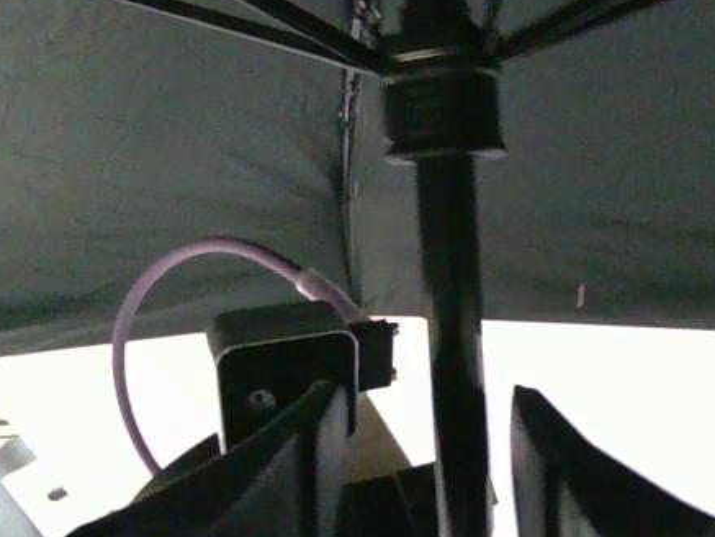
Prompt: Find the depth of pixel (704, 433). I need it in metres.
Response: 0.688 m

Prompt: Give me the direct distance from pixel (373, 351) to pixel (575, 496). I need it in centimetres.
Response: 15.1 cm

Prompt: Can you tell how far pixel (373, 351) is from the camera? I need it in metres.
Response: 0.230 m

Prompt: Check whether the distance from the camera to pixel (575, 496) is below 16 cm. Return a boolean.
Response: true

